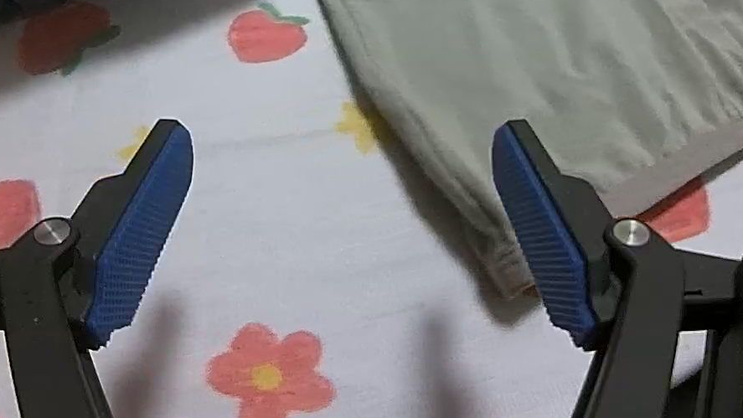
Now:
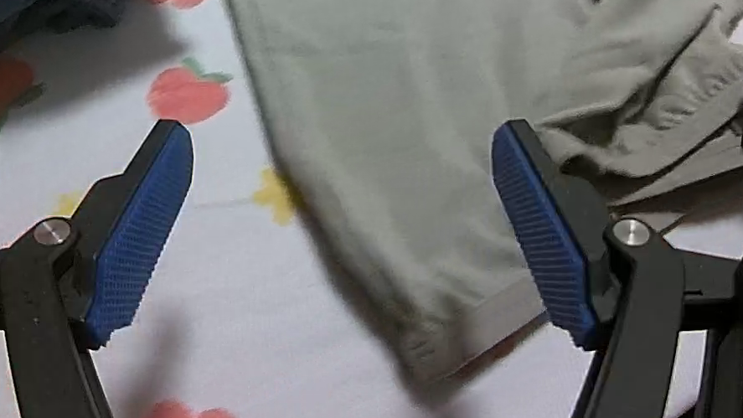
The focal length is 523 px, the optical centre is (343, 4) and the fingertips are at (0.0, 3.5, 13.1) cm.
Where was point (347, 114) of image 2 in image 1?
[421, 53]
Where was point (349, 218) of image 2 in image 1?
[433, 141]
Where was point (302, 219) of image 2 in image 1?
[385, 146]
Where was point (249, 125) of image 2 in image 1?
[328, 62]
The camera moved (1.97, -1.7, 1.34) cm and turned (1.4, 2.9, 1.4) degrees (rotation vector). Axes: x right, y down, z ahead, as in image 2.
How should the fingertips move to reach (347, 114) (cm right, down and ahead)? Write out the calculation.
Match in image 1: (421, 53)
Lens distortion: small
Corrected for the turn = (421, 53) rotated by (-1.4, -2.9, -1.4) degrees = (396, 64)
Disparity in y = 64 − 114 = -50 px
Pixels from centre = 64 − 4 = 60 px
Depth = (focal length × move down − pixels from centre × move ahead) / disparity = (523 × (-1.7) − 60 × 1.34) / (-50) = (-889.1 − 80.4) / (-50) = -969.5 / (-50) = 19.4 cm
Right of the camera = (x − centre x) × depth / focal length = (347 − 343) × 19.4 / 523 = 0.1 cm
Down from the camera = (y − centre y) × depth / focal length = (114 − 4) × 19.4 / 523 = 4.1 cm
Offset = (right, down, depth) − fingertips = (0.1, 4.1, 19.4) − (0.0, 3.5, 13.1) = (0.1, 0.6, 6.3) cm
Would closing now pinch that exact spot? no
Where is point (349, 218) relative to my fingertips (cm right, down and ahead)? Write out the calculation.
Match in image 1: (433, 141)
Lens distortion: too large to triangulate
Depth by eye ≈ 15.6 cm
Right of the camera ≈ 0.2 cm
Down from the camera ≈ 6.8 cm
Offset = (right, down, depth) − fingertips = (0.2, 6.8, 15.6) − (0.0, 3.5, 13.1) = (0.2, 3.3, 2.5) cm
Would closing now pinch that exact spot? no
